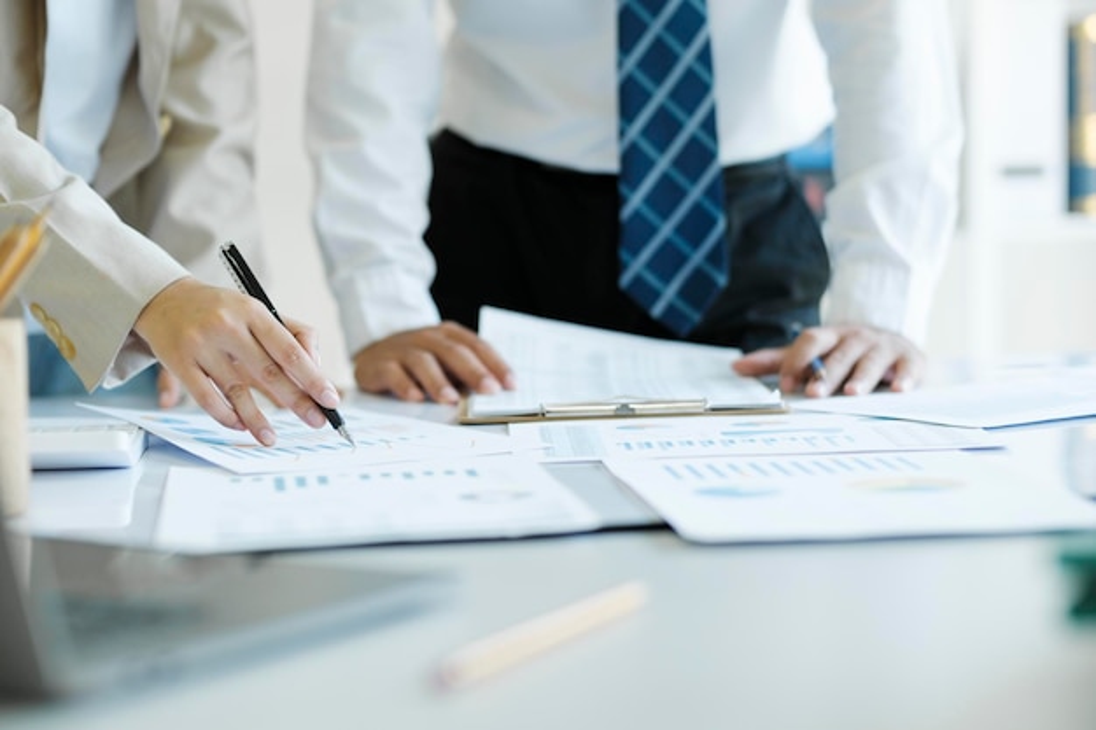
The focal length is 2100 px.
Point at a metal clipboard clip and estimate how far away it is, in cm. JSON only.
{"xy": [622, 408], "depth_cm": 139.7}
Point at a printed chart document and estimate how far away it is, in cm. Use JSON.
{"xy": [737, 438], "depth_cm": 126.6}
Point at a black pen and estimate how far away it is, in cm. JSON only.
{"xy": [259, 294], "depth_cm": 132.5}
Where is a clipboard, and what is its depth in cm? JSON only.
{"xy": [615, 412], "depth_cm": 139.5}
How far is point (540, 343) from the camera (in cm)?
162.3
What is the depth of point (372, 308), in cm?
171.4
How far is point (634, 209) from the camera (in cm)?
170.5
